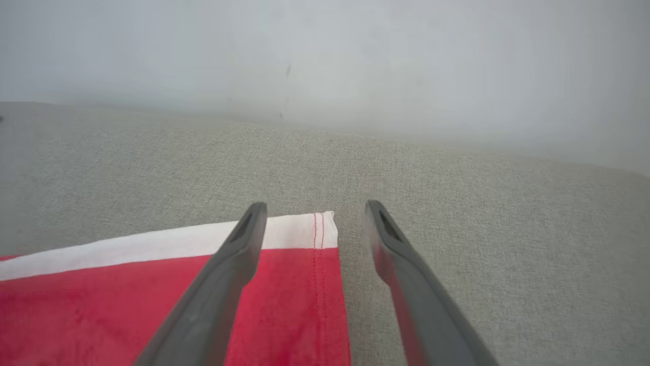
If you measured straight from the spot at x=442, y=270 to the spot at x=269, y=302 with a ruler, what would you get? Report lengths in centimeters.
12.0 centimeters
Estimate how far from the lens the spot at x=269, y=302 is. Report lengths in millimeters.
157 millimeters
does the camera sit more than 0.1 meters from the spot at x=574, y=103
yes
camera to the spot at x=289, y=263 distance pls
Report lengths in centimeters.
17.5 centimeters
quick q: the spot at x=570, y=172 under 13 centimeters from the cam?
no
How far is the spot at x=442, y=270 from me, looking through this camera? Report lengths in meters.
0.172 meters
